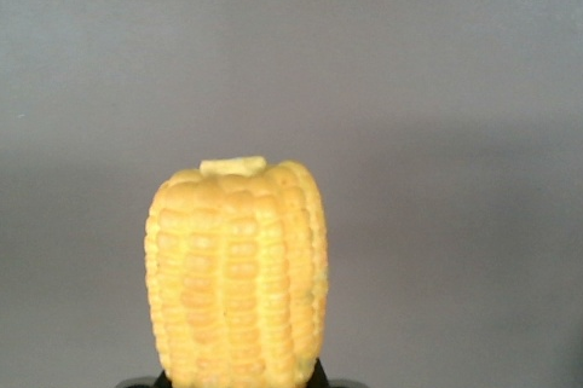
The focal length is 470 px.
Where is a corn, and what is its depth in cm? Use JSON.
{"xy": [236, 230], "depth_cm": 10.6}
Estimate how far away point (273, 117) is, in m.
0.393
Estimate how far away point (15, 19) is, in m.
0.374
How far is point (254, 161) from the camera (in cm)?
12.1
